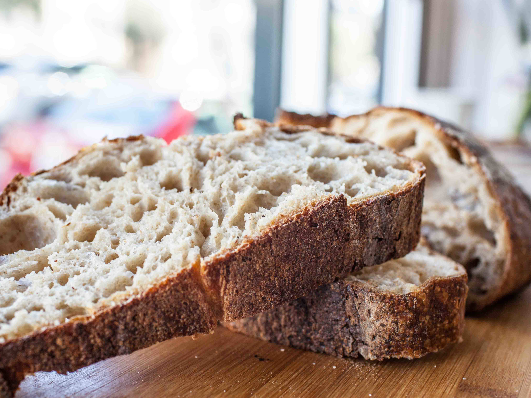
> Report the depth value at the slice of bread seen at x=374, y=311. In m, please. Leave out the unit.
0.285
